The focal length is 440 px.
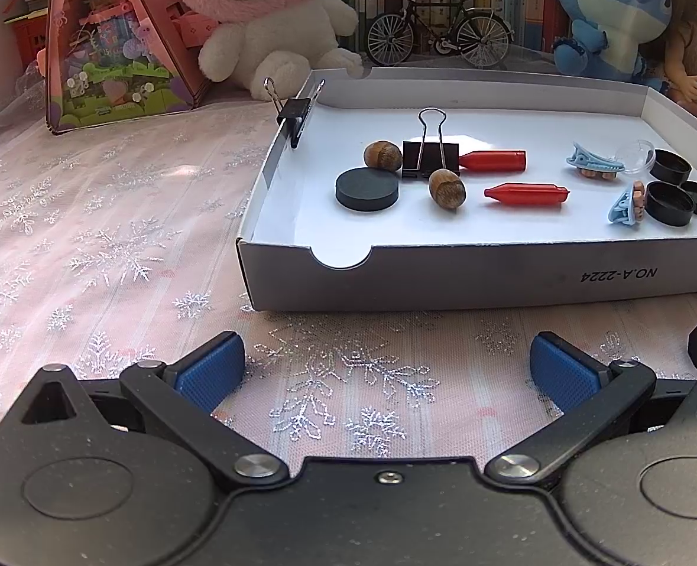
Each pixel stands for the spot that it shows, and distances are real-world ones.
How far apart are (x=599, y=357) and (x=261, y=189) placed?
155 mm

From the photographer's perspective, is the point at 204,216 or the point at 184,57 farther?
the point at 184,57

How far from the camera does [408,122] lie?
30.6 cm

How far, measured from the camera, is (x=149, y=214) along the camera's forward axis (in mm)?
234

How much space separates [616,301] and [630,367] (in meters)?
0.093

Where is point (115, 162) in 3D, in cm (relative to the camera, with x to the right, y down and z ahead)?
(-17.7, -8.5, 28.9)

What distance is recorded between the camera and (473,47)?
43.9cm

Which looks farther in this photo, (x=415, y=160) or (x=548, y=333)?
(x=415, y=160)

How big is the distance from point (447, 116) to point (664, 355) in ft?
0.788

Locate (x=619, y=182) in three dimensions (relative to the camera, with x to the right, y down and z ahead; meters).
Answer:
(0.170, -0.060, 0.234)

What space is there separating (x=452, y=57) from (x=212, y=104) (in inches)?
10.30

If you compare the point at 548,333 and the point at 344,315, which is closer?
the point at 548,333

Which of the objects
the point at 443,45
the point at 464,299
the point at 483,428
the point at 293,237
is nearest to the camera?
the point at 483,428

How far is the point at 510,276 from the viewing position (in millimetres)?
154

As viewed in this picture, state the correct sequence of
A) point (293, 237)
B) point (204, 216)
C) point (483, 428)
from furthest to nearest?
1. point (204, 216)
2. point (293, 237)
3. point (483, 428)

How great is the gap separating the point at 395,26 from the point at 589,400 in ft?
1.590

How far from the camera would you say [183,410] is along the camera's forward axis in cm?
8.0

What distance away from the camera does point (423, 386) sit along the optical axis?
146 mm

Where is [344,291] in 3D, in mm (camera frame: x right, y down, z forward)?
(-2, 3, 162)

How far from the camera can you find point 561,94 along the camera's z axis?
31.1cm

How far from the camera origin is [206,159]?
0.283m

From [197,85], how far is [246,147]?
144 mm

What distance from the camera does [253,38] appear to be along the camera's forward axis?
0.353 meters
